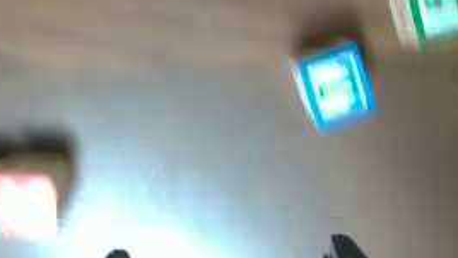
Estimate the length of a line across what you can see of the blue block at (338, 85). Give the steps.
Actual span ≈ 3.2 cm
Edges: (305, 97), (368, 76)
Span in the image = √((368 − 305)² + (97 − 76)²) = 66 px
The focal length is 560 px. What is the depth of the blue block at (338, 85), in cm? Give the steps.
Depth = focal length × actual span / span in the image = 560 × 3.2 / 66 = 27.2 cm
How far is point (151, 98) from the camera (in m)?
0.298
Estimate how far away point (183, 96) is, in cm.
29.8
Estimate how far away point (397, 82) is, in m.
0.298
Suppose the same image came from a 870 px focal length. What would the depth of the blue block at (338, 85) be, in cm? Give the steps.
Depth = focal length × actual span / span in the image = 870 × 3.2 / 66 = 42.2 cm
